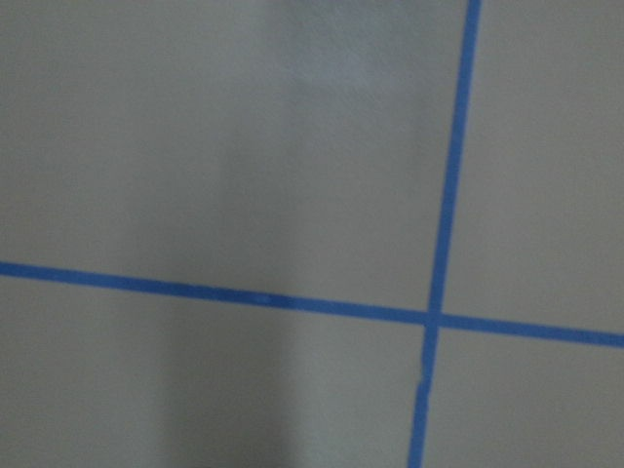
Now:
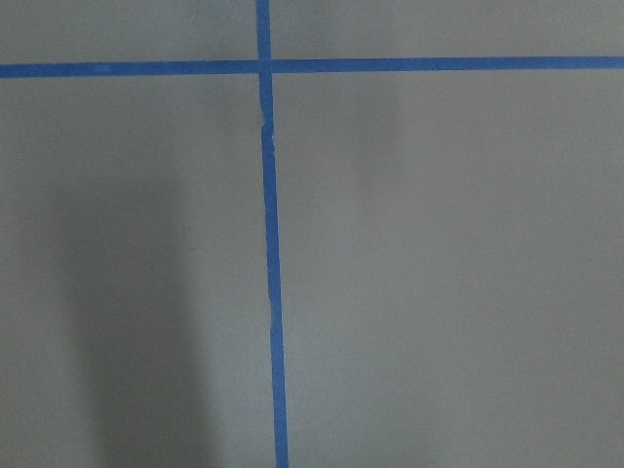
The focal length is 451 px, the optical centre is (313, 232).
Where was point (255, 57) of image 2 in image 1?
[425, 308]
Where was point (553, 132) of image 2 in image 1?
out of view
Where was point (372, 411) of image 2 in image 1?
out of view
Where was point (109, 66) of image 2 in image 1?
[270, 297]
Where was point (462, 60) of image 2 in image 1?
out of view
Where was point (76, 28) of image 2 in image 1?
[244, 254]
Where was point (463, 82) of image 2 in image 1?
out of view
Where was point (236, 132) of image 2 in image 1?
[391, 385]
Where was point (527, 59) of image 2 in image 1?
out of view
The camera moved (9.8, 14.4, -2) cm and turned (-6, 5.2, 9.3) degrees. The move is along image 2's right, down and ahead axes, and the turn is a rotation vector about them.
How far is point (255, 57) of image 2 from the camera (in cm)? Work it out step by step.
Same point in image 1: (425, 308)
Lens distortion: small
Corrected for the turn = (425, 308) rotated by (6, -5.2, -9.3) degrees = (388, 244)
Disparity in y = 244 − 57 = 187 px
Pixels from centre = 244 − 232 = 12 px
Depth = (focal length × move down − pixels from centre × move ahead) ÷ disparity = (451 × 14.4 − 12 × (-2)) ÷ 187 = (6494.4 − (-24)) ÷ 187 = 6518.4 ÷ 187 = 34.9 cm
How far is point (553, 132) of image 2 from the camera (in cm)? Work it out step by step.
Same point in image 1: out of view, so can't triangulate
Estimated depth ≈ 37.3 cm
